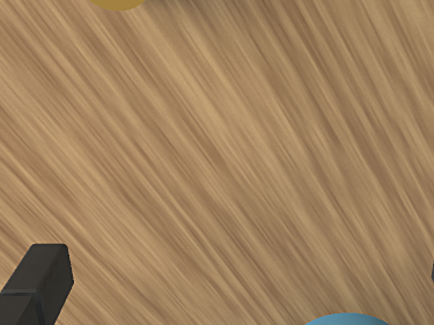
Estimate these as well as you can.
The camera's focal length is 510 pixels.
Out of the point at <226, 168> and the point at <423, 324>, the one further from the camera is the point at <423, 324>.
The point at <246, 204> lies at roughly 243 mm from the camera.
From where the picture was taken, the point at <122, 49> is about 210 mm away.
The point at <179, 66> has a depth from the camera of 211 mm.
The scene depth at the point at <25, 77> is 221 mm.
By my estimate, the point at <85, 6> is 202 mm from the camera.
